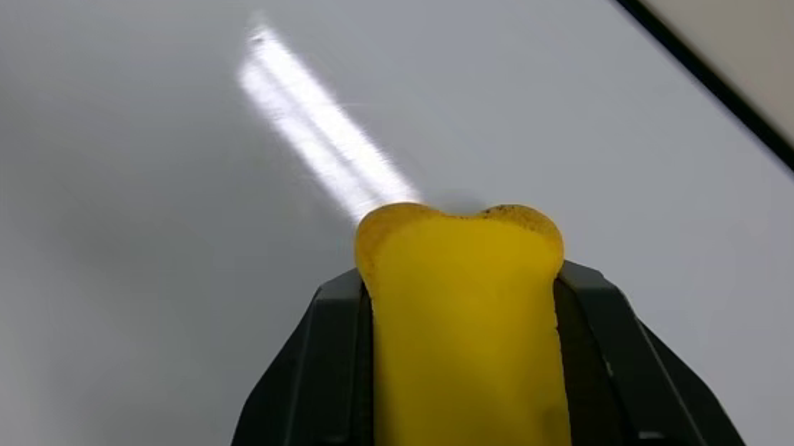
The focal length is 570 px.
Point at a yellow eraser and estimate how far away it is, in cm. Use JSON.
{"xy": [465, 378], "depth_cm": 7.1}
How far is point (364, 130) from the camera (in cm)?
11.8
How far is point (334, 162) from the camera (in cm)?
11.6
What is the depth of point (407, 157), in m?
0.12
